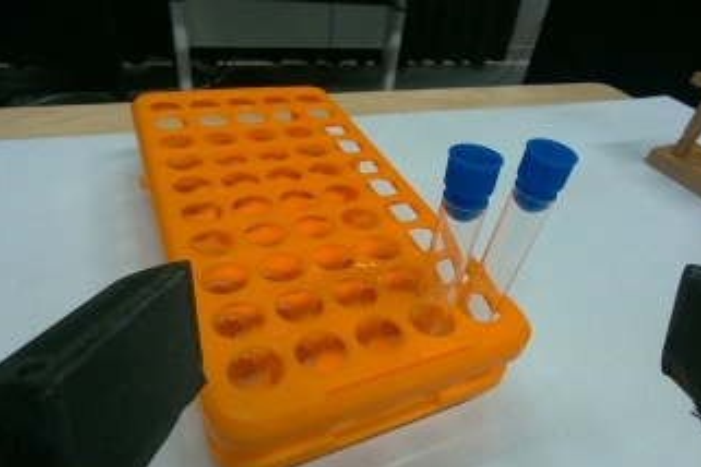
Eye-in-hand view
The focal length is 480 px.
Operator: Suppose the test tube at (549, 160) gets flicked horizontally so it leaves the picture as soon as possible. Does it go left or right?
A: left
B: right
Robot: B: right
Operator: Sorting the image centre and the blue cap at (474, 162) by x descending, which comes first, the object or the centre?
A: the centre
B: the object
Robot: B: the object
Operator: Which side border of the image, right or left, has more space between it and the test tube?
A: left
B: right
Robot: A: left
